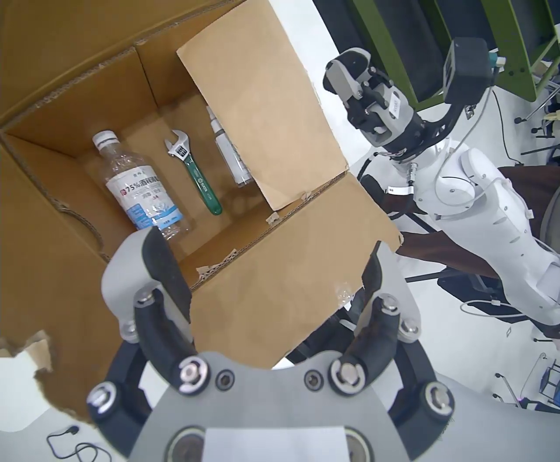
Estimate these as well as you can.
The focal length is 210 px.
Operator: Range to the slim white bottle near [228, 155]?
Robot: 0.347 m
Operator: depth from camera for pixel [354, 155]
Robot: 0.480 m
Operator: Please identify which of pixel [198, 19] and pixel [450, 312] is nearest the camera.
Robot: Pixel [198, 19]
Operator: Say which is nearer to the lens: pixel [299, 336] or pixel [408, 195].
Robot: Pixel [299, 336]
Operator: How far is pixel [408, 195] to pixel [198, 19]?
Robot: 0.324 m
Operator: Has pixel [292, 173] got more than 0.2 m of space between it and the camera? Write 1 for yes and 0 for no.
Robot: 1
